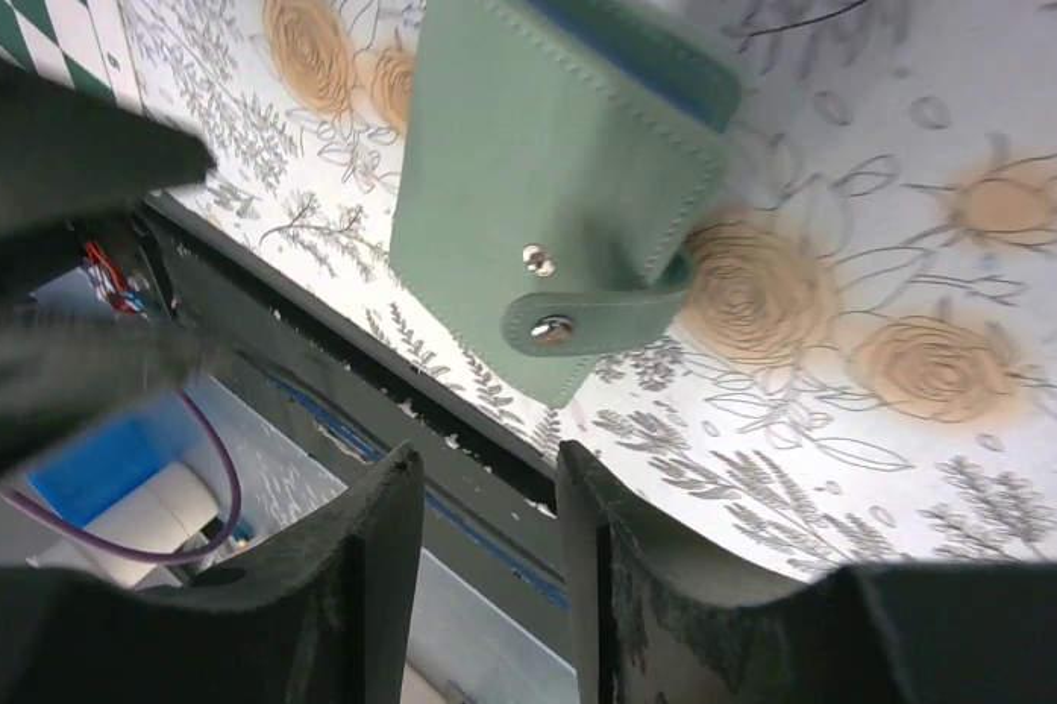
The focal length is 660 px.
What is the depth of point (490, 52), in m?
0.137
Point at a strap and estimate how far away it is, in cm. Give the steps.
Position in the image: (613, 319)
Endpoints: (508, 341), (688, 291)
Size in the image = √((688 - 508)² + (341 - 291)²) = 187 px
Physical size ≈ 4.3 cm
Depth = focal length × physical size / size in the image = 660 × 4.3 / 187 = 15.2 cm
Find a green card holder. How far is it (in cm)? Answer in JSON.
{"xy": [564, 166], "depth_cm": 14.0}
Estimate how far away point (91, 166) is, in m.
0.161
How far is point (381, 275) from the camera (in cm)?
24.7
